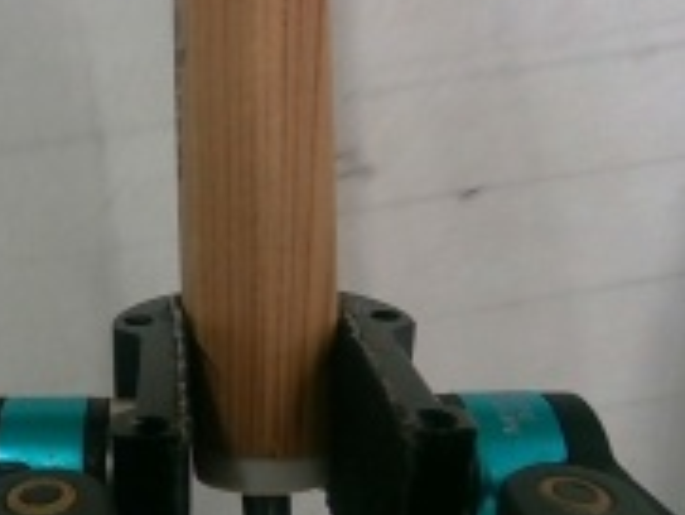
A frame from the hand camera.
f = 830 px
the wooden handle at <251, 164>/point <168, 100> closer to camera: wooden handle at <251, 164>
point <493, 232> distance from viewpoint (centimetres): 14.3
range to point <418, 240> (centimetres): 14.0
